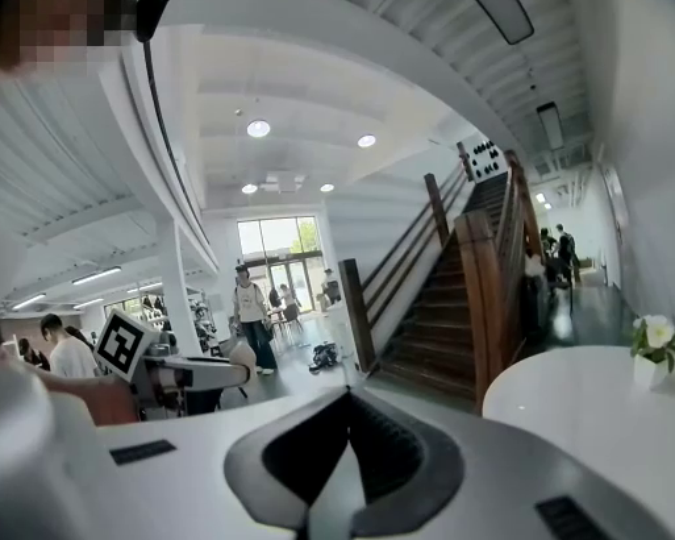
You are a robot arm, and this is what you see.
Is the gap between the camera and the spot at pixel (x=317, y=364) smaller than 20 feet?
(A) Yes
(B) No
A
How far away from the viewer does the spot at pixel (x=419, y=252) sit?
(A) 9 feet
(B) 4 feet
A
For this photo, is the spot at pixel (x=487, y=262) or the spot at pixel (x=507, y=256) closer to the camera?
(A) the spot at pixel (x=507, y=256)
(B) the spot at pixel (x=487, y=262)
B
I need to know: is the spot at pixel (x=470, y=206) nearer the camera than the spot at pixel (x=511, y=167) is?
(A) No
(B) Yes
A
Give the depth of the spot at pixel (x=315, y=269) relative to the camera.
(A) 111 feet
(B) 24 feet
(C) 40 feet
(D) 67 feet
B
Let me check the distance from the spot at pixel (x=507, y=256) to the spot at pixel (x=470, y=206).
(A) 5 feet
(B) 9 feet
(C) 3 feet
B
